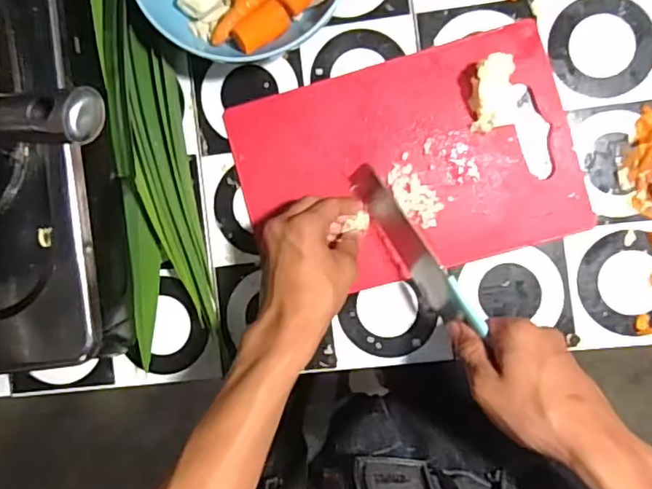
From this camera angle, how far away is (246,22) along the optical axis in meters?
0.435

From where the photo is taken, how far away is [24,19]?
1.232 feet

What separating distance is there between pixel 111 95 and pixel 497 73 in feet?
1.024

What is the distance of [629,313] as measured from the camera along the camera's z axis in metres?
0.493

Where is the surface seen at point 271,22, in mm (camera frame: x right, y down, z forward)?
(-44, -177, 439)

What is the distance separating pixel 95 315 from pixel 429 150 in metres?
0.291

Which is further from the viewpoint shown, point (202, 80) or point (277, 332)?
point (202, 80)

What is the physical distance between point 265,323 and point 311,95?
20.6 centimetres

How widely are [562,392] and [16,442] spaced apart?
54.13 inches

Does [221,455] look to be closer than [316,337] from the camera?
Yes

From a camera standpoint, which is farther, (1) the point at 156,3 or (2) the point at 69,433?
(2) the point at 69,433

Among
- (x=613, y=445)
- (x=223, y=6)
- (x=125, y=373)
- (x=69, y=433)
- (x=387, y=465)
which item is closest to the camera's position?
(x=613, y=445)

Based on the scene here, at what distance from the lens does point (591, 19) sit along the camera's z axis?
1.542ft

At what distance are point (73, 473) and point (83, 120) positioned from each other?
143.9 cm

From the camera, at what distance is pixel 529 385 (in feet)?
1.232

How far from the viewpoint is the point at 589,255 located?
0.490 m

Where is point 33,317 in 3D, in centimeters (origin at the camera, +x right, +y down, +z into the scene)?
(-26.8, 6.6, 51.2)

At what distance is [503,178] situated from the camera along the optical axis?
1.578 ft

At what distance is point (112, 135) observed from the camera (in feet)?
1.494

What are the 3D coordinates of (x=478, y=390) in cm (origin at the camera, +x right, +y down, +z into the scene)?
(9.8, 9.5, 39.3)

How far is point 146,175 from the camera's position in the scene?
46.5 cm

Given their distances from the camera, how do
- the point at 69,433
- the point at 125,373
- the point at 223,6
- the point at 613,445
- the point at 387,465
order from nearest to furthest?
the point at 613,445, the point at 387,465, the point at 223,6, the point at 125,373, the point at 69,433

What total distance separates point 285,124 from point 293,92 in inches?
1.16
